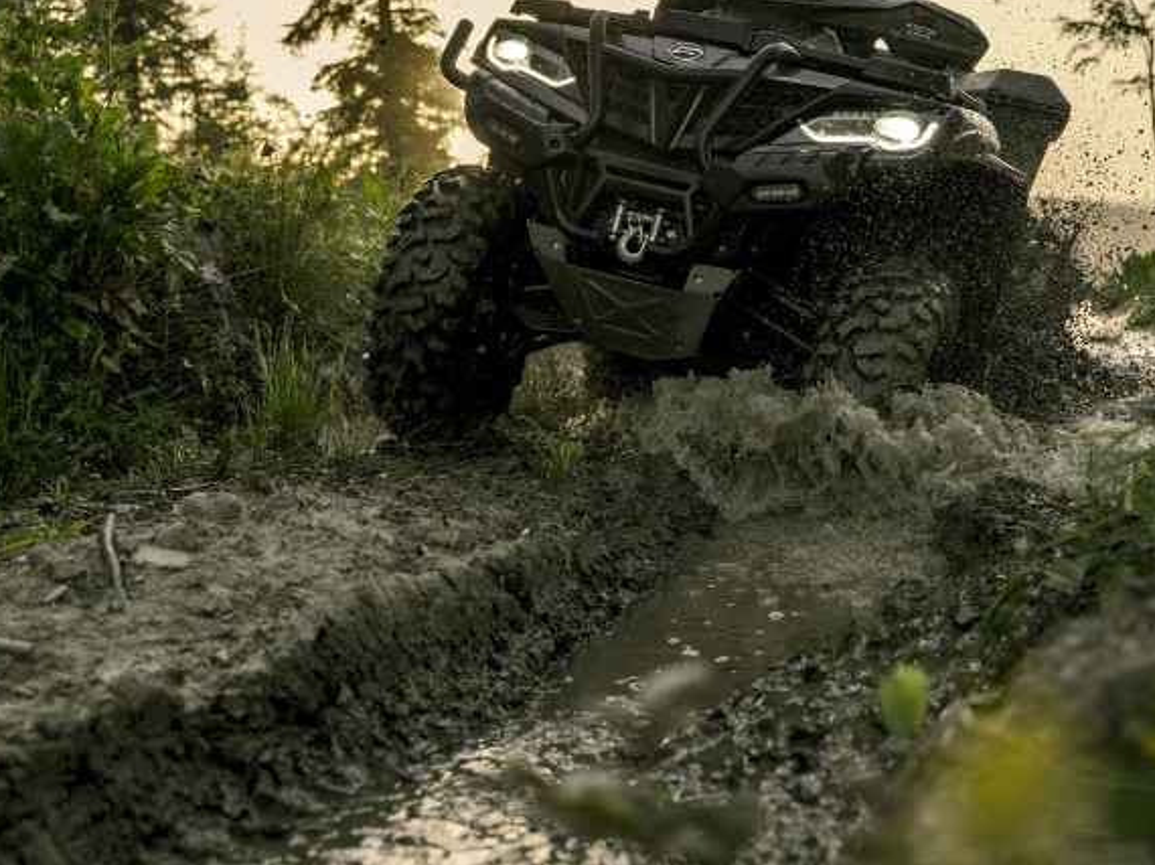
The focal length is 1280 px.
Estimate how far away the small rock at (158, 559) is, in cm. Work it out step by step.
Endpoints: (133, 553), (190, 563)
Real size ≈ 12.4 cm
Size in pixels = √((190 − 133)² + (563 − 553)²) = 58 px
Distance from the camera = focal length × real size ÷ size in pixels = 1280 × 12.4 ÷ 58 = 273.7 cm
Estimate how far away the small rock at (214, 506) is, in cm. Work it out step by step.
Endpoints: (178, 506), (243, 506)
Real size ≈ 15.8 cm
Size in pixels = 243 − 178 = 65 px
Distance from the camera = focal length × real size ÷ size in pixels = 1280 × 15.8 ÷ 65 = 311.1 cm
